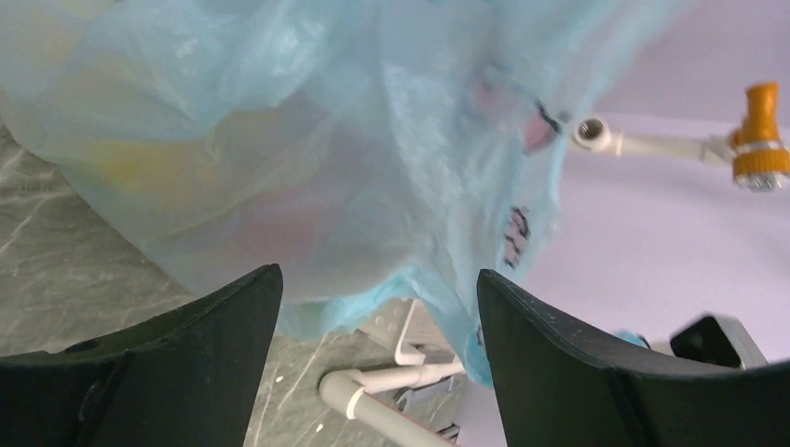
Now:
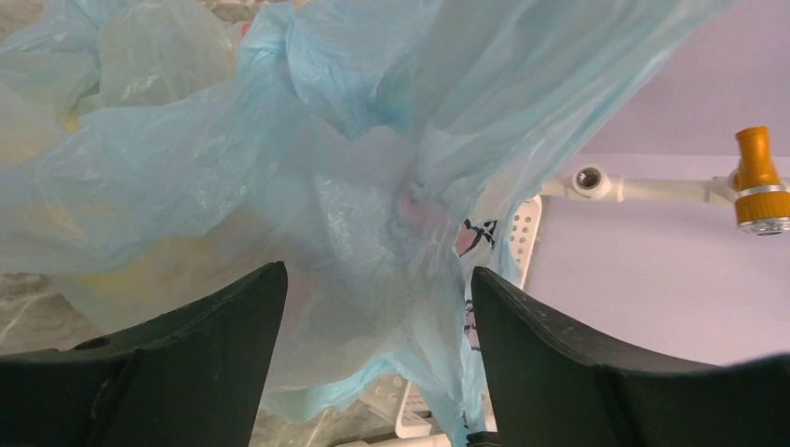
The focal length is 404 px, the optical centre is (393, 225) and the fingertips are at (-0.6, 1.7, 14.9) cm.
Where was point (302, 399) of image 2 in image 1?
[318, 315]
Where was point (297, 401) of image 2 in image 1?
[312, 317]
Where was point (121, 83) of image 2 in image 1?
out of view
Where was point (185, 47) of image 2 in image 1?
out of view
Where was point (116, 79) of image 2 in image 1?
out of view
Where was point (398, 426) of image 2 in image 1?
[397, 353]
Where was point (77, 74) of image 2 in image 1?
out of view
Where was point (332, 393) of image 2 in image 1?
[347, 310]
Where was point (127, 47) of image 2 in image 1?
out of view
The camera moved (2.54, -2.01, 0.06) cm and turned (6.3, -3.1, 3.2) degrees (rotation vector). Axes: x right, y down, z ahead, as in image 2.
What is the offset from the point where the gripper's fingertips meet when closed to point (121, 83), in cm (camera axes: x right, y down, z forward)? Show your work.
Same point in image 1: out of view, so can't triangulate
Depth ≈ 16.7 cm
Right of the camera ≈ -11.4 cm
Down from the camera ≈ -6.0 cm
Offset = (right, down, depth) - fingertips = (-11.4, -6.0, 16.7) - (-0.6, 1.7, 14.9) = (-10.8, -7.7, 1.8) cm
If I closed now, would that point be between the fingertips? no
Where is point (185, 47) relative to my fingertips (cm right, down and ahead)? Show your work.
Same point in image 1: out of view, so can't triangulate
Depth ≈ 18.4 cm
Right of the camera ≈ -9.6 cm
Down from the camera ≈ -8.2 cm
Offset = (right, down, depth) - fingertips = (-9.6, -8.2, 18.4) - (-0.6, 1.7, 14.9) = (-9.0, -9.9, 3.5) cm
If I closed now, would that point be between the fingertips? no
